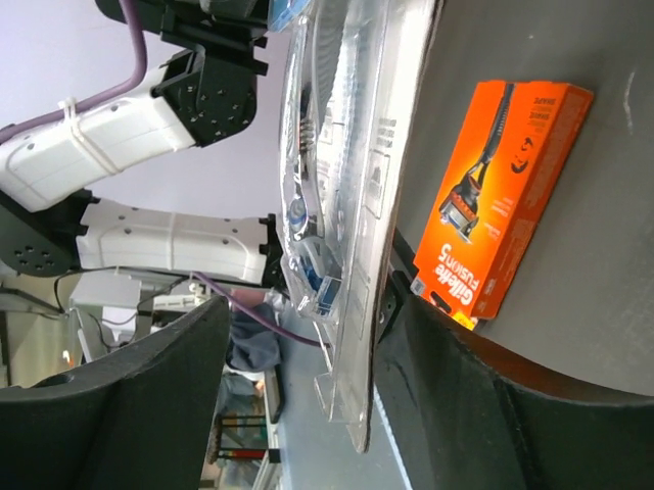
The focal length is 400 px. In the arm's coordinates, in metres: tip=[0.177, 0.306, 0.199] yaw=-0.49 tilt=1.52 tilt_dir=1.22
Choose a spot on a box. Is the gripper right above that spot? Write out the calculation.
Box: at (518, 132)
Where the gripper would land: (649, 355)
Offset right in the picture: about -0.007 m
Offset up in the picture: about 0.163 m
Picture right, in the arm's axes = (cos(yaw), sin(yaw)) = (cos(-0.49), sin(-0.49)) = (0.882, -0.471)
Picture up, in the arm's axes = (-sin(yaw), cos(yaw)) = (0.471, 0.882)
Move = offset right * picture right + offset up * picture up = -0.007 * (0.882, -0.471) + 0.163 * (0.471, 0.882) = (0.071, 0.147) m
Goal = tip + move = (0.177, 0.306) + (0.071, 0.147) = (0.248, 0.453) m
Distance to move = sqrt(0.071^2 + 0.147^2) = 0.163 m
Lined up (within 0.02 m)? 0.163 >= 0.02, so no
